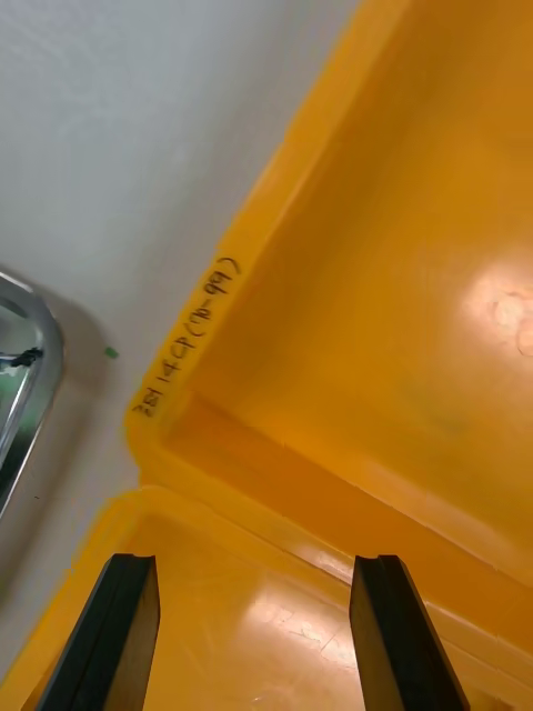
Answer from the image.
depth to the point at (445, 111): 21.7 cm
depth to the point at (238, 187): 23.1 cm
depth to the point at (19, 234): 24.2 cm
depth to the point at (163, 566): 28.9 cm
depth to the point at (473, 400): 25.2 cm
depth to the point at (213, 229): 23.7 cm
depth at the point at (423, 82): 21.4 cm
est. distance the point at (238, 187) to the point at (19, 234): 12.4 cm
